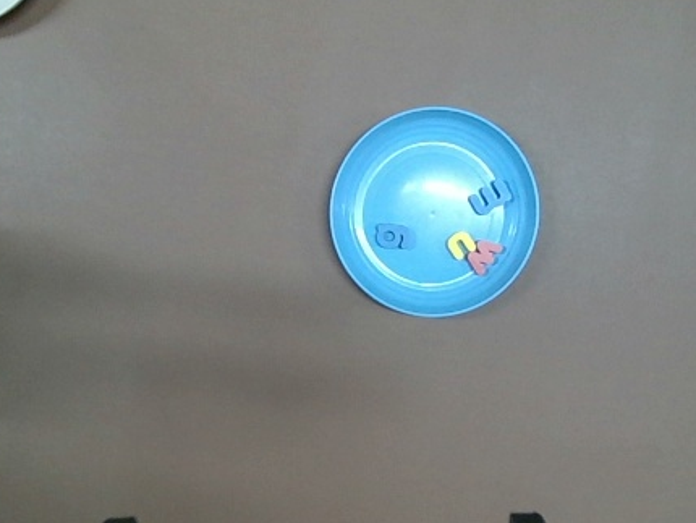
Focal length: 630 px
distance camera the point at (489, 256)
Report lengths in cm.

Roughly 60.6cm from the viewpoint.

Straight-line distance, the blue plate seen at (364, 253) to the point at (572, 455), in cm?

That's roughly 29.6cm.

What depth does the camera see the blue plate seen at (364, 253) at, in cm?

Maybe 61.3cm.

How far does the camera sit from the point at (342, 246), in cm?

Approximately 60.4cm.

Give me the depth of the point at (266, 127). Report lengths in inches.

Close to 24.5in.

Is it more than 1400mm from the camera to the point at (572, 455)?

no

